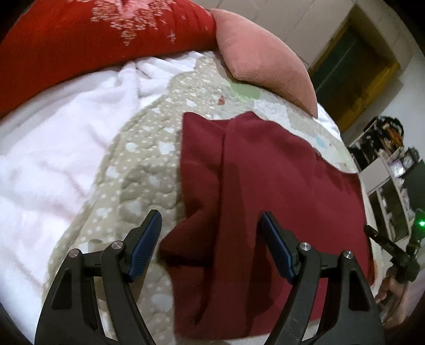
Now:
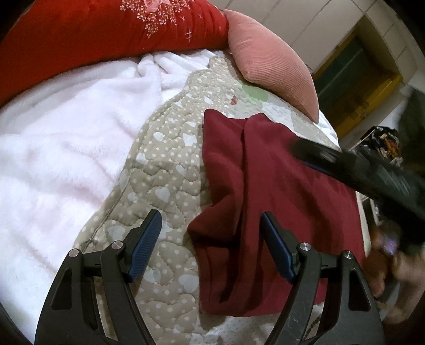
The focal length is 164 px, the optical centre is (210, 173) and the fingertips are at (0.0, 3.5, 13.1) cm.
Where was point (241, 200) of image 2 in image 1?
[214, 213]
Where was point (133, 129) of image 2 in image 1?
[106, 142]
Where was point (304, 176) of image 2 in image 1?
[299, 176]
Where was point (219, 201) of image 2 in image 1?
[191, 216]
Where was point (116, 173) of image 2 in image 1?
[88, 189]
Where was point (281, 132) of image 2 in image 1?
[271, 130]
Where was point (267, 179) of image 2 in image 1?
[250, 184]
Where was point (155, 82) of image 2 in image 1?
[131, 89]
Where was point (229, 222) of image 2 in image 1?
[201, 239]
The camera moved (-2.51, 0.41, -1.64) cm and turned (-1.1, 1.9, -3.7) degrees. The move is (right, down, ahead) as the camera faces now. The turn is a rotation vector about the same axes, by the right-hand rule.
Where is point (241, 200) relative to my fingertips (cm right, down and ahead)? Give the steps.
Same point in image 1: (214, 213)
Lens distortion: small
Without the rotation = (214, 213) rotated by (1.1, -1.9, 3.7) degrees = (206, 210)
Disparity in x = 206 - 241 = -35 px
Pixels from centre = 206 - 210 = -4 px
Depth = (focal length * move right - pixels from centre * move ahead) / disparity = (164 * (-2.51) - (-4) * (-1.64)) / (-35) = (-411.64 - 6.56) / (-35) = -418.2 / (-35) = 11.9 cm
Right of the camera = (x - centre x) * depth / focal length = (241 - 210) * 11.9 / 164 = 2.2 cm
Down from the camera = (y - centre y) * depth / focal length = (200 - 173) * 11.9 / 164 = 2.0 cm
From the fingertips = (right, down, depth) - fingertips = (2.2, 2.0, 11.9) - (0.0, 3.5, 13.1) = (2.2, -1.5, -1.2) cm
Between the fingers? maybe
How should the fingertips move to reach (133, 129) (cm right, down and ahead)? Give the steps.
Same point in image 1: (106, 142)
Lens distortion: too large to triangulate
Depth ~ 14.2 cm
Right of the camera ~ -7.4 cm
Down from the camera ~ -4.2 cm
From the fingertips = (right, down, depth) - fingertips = (-7.4, -4.2, 14.2) - (0.0, 3.5, 13.1) = (-7.4, -7.7, 1.1) cm
Between the fingers? no
